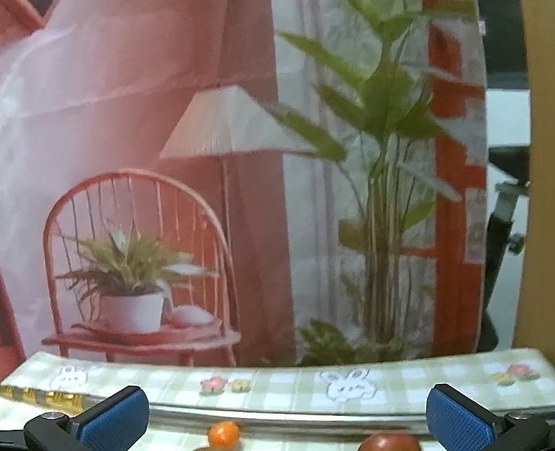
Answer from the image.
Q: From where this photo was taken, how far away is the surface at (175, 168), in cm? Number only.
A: 77.9
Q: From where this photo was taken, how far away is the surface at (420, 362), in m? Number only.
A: 0.626
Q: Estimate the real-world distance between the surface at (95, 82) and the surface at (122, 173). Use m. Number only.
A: 0.191
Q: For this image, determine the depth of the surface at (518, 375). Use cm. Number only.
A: 54.0
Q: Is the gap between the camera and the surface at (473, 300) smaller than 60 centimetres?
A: nope
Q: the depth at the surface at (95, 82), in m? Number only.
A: 0.748
